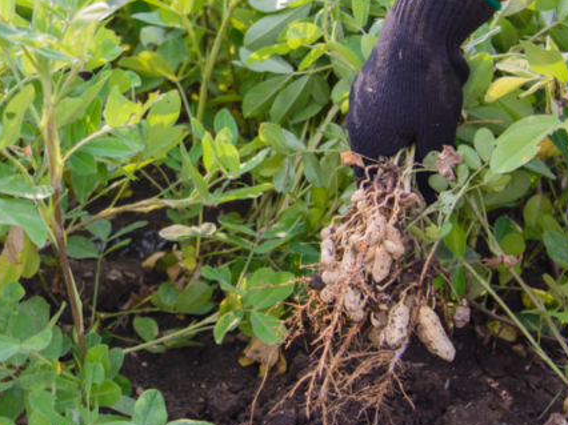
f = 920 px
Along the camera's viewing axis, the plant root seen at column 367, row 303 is 719mm out.
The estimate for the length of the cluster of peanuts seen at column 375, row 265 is 131mm.
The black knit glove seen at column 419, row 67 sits 738mm from the camera.
